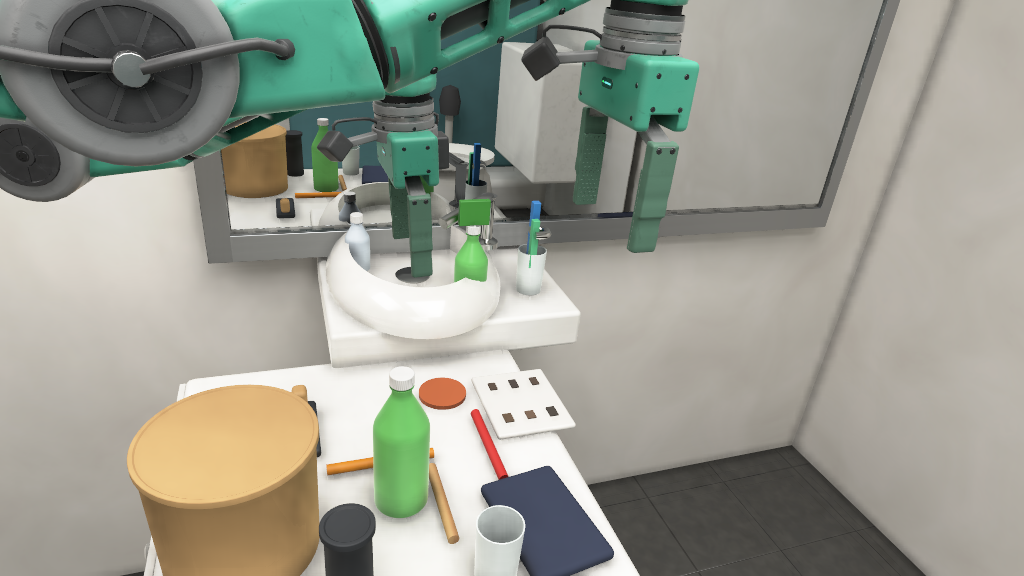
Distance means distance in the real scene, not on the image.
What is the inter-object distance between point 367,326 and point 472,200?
1.005 feet

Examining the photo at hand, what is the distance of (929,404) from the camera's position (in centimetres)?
188.1

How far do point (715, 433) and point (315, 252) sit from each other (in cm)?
153.8

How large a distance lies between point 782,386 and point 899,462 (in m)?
0.411

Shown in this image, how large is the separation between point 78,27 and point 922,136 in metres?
2.096

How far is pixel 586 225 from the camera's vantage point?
5.238ft

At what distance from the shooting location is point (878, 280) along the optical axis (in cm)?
201.2

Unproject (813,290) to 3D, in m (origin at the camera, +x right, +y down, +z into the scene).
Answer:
(0.973, 0.008, 2.068)

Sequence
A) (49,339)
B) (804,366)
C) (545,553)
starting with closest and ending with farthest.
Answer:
(545,553) < (49,339) < (804,366)

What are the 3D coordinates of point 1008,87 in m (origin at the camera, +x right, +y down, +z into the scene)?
(1.249, -0.504, 1.611)

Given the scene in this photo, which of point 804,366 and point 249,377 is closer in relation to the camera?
point 249,377

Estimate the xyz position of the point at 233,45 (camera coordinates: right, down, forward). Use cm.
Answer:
(-13.6, -11.8, 31.3)

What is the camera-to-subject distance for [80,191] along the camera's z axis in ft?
4.119

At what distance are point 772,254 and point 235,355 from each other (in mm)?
1525

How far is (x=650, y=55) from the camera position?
49.0 cm

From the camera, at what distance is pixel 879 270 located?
2006 mm

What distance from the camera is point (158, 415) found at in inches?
30.22

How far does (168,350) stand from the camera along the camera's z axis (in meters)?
1.463

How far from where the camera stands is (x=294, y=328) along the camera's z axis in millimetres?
1539

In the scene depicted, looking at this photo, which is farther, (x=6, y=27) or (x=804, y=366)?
(x=804, y=366)

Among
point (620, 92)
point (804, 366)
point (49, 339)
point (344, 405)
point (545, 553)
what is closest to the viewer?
point (620, 92)

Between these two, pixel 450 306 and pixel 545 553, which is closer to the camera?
pixel 545 553

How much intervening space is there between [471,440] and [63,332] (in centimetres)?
96.4
